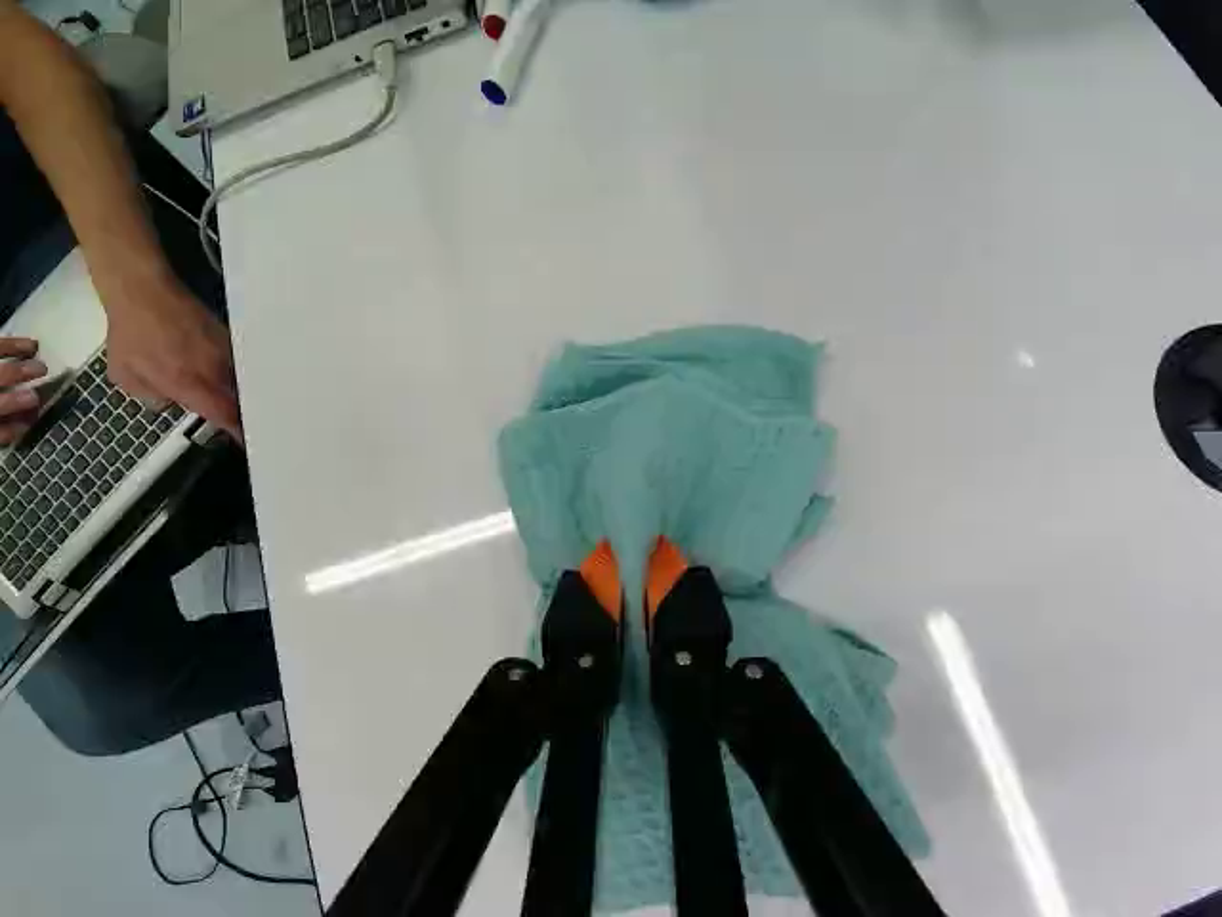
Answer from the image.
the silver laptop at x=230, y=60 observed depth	304 millimetres.
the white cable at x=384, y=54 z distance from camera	289 millimetres.
